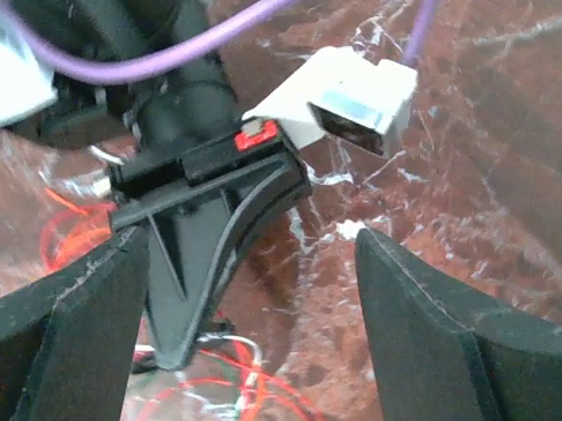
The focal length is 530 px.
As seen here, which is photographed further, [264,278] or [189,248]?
[264,278]

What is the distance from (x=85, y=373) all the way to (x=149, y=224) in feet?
0.592

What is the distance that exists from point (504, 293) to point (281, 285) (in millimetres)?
143

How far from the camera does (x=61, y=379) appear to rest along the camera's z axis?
8.1cm

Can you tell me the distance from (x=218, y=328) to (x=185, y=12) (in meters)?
0.201

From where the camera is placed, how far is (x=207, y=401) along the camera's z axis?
34.9cm

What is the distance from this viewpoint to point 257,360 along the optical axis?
0.352m

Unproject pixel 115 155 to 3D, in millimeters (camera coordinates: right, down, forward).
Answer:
(-128, -42, 403)

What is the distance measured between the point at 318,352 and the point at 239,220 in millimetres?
134

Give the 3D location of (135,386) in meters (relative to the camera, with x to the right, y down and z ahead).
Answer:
(-0.097, 0.117, 0.356)

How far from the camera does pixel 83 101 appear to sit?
0.949 feet

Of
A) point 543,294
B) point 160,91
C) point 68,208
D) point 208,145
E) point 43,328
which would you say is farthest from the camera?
point 68,208

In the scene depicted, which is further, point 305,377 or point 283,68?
point 283,68

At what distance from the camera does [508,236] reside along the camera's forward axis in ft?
1.173

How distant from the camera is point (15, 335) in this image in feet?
0.231

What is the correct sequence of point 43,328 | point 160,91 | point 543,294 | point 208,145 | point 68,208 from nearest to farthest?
point 43,328
point 208,145
point 160,91
point 543,294
point 68,208

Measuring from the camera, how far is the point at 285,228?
1.227ft

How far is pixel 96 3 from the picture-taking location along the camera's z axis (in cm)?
22.7

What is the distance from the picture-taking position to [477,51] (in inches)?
15.55

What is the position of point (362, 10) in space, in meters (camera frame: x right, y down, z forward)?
(0.065, -0.160, 0.414)

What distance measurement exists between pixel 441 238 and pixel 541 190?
7.5 cm

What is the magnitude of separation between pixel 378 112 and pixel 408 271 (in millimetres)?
149

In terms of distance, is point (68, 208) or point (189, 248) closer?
point (189, 248)
